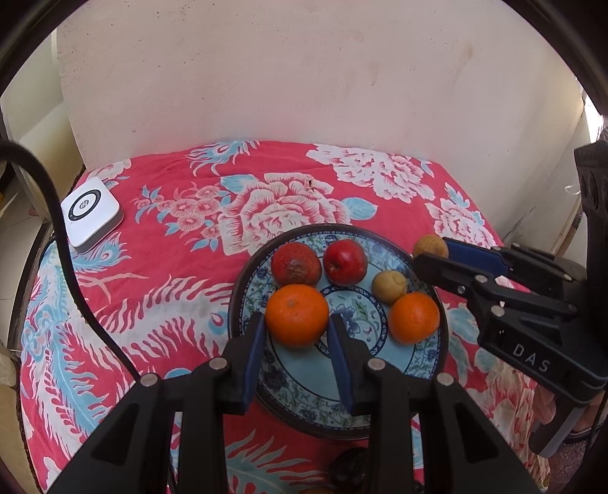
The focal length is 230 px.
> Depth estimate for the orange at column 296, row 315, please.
Approx. 11.0 cm.
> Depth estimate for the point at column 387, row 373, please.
Approx. 7.0 cm.
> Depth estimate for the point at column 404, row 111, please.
Approx. 24.7 cm.
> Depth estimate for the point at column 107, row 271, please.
Approx. 13.8 cm.
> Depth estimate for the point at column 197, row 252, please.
Approx. 16.0 cm.
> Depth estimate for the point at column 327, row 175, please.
Approx. 23.7 cm.
